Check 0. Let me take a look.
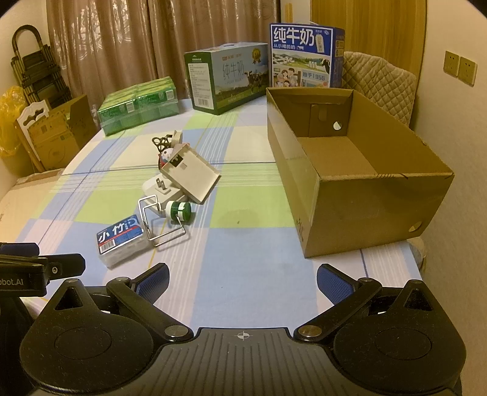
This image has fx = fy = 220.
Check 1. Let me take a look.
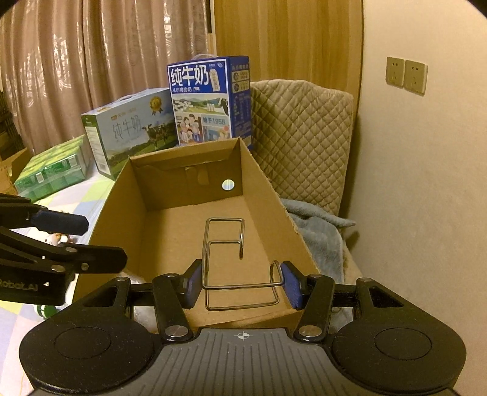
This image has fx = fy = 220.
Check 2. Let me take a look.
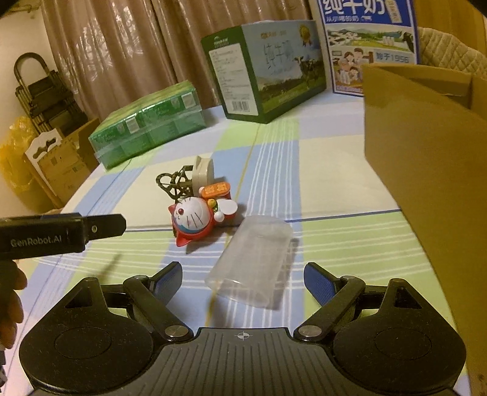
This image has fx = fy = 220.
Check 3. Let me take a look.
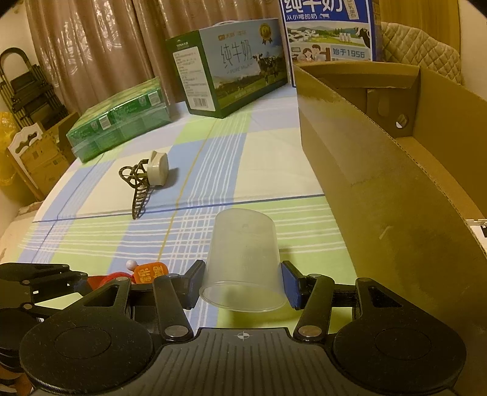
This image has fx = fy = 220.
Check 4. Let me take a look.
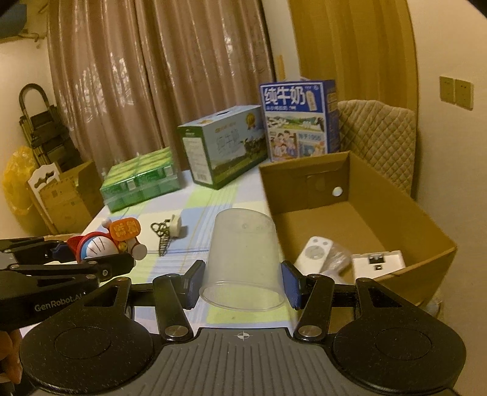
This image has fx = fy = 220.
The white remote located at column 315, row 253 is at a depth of 344 mm.
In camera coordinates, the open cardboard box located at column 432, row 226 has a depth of 223 mm.
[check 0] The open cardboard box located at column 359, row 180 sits 202 mm from the camera.
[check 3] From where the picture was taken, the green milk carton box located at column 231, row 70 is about 415 mm away.
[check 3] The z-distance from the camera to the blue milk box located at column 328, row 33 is 361 mm.
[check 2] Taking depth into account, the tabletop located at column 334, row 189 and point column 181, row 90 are 395 mm apart.
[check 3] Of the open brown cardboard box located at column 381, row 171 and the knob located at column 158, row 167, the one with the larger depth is the knob.
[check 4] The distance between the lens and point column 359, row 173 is 431 mm.
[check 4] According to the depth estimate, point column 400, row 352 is 40 mm from the camera.
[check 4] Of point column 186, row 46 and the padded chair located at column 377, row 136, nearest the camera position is the padded chair located at column 377, row 136.
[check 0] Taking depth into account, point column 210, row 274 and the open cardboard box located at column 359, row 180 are 210 mm apart.
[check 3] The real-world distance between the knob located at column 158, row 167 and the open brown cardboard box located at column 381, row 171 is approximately 276 mm.
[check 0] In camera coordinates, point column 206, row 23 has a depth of 1128 mm.
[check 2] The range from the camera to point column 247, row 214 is 249 mm.
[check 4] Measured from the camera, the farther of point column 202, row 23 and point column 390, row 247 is point column 202, row 23.
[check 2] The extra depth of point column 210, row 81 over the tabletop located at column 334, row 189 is 991 mm.
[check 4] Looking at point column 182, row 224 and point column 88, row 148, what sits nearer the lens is point column 182, row 224.
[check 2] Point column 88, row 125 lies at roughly 906 mm from the camera.
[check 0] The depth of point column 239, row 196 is 390 mm.
